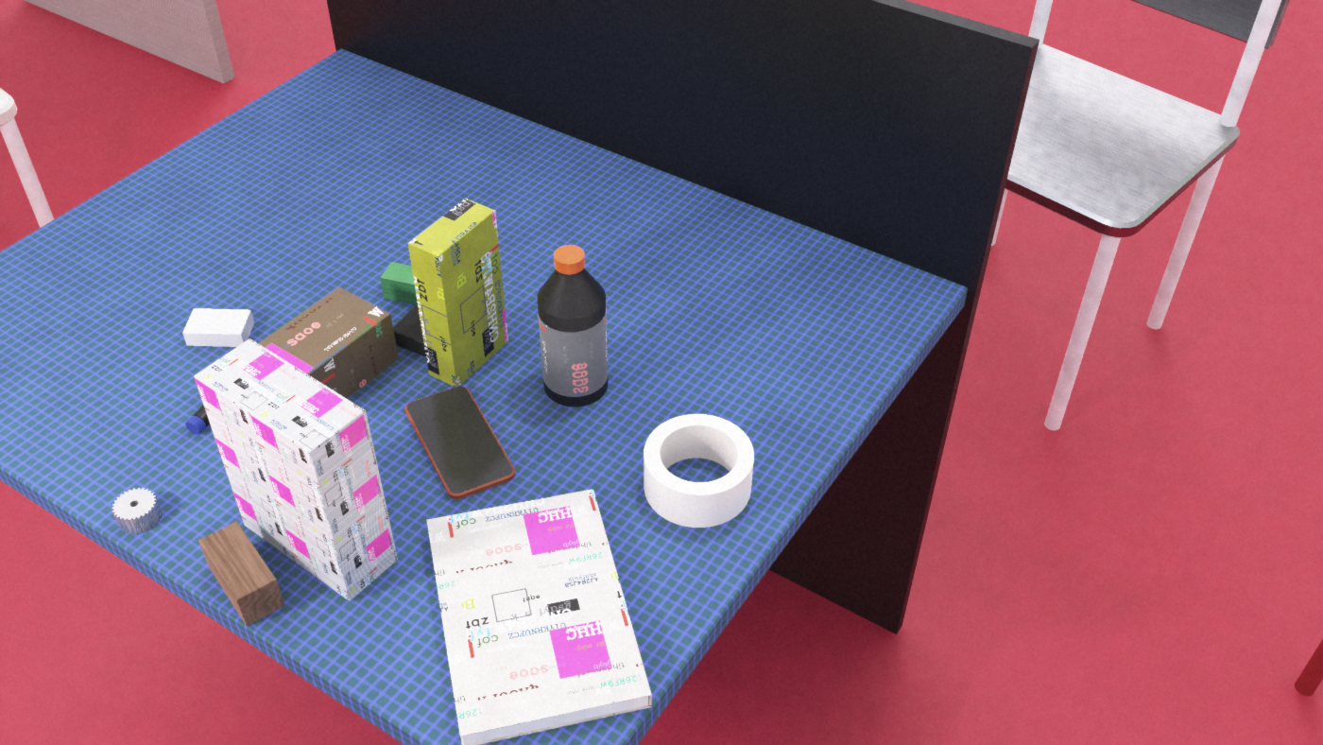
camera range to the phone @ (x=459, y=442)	1.29 m
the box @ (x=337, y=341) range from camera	1.32 m
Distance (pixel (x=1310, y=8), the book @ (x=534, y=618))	3.21 m
